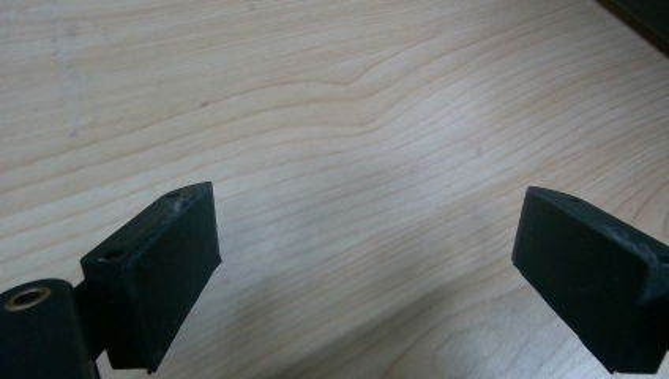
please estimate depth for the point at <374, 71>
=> About 0.167 meters.
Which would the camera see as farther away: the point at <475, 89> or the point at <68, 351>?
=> The point at <475, 89>.
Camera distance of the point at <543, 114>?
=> About 0.158 meters.
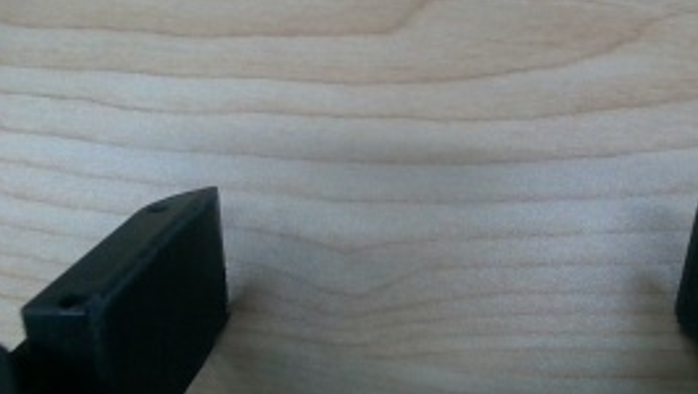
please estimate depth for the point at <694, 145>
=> About 0.110 meters.
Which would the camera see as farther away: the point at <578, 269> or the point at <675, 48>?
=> The point at <675, 48>.
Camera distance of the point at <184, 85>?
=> About 0.127 meters.
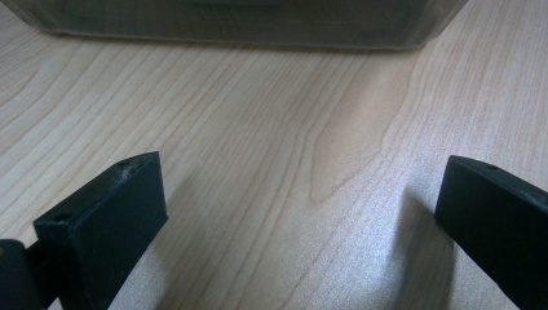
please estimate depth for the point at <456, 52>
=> About 0.130 meters.
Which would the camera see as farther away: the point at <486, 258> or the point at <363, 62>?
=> The point at <363, 62>.
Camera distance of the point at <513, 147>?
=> About 0.108 meters.
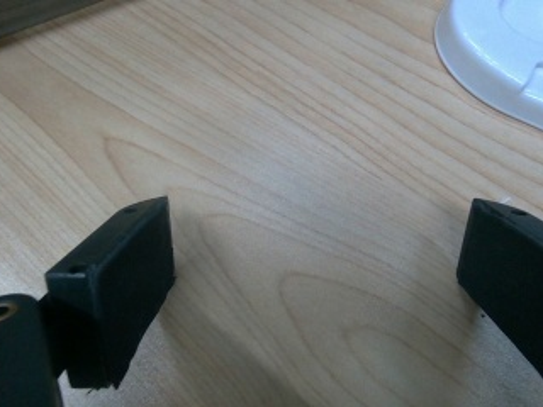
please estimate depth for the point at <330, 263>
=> About 0.102 meters.
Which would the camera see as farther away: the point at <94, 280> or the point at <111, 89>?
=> The point at <111, 89>.
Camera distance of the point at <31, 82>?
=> About 0.138 meters.
